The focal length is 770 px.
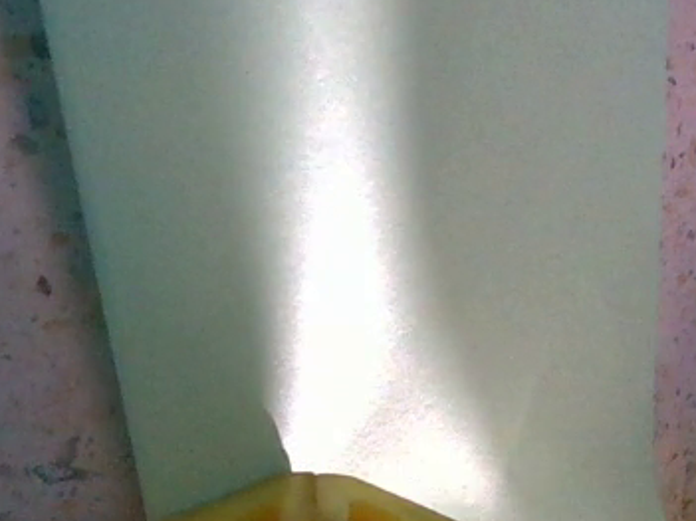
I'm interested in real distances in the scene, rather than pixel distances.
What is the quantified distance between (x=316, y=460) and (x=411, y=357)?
1.8 centimetres

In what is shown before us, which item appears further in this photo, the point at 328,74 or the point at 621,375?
the point at 621,375

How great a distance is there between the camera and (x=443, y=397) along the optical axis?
0.348 feet

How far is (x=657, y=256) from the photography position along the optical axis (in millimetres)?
136

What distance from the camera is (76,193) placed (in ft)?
0.223

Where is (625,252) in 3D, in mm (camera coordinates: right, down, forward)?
(45, -1, 128)

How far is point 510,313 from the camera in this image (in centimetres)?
11.1

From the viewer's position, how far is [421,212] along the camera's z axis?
9.5 centimetres

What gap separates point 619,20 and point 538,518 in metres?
0.079

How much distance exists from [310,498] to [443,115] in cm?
4.7

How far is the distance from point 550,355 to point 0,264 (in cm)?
8.3

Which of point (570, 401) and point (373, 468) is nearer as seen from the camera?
point (373, 468)

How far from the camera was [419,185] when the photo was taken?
94 mm

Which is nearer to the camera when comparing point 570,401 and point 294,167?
point 294,167

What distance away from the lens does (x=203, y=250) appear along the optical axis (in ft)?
0.252

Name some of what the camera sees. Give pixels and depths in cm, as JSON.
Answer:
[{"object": "sheet", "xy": [361, 60], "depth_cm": 8.4}]

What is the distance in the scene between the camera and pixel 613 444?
0.140 metres

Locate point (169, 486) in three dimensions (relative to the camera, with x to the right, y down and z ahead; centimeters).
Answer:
(-1.9, 2.4, 8.1)
